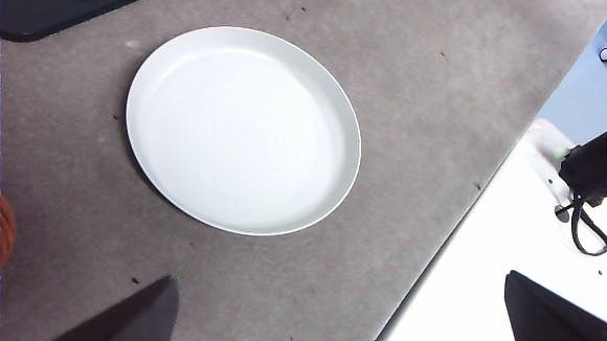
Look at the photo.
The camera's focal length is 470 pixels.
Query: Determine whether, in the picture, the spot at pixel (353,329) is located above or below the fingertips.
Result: Below.
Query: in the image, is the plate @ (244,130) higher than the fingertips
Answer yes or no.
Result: Yes.
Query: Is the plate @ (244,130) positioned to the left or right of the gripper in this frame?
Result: Left.
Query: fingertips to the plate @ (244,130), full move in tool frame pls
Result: Left: 82 mm / down: 33 mm / forward: 273 mm.
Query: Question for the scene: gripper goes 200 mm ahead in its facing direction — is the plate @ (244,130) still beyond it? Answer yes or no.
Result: Yes.
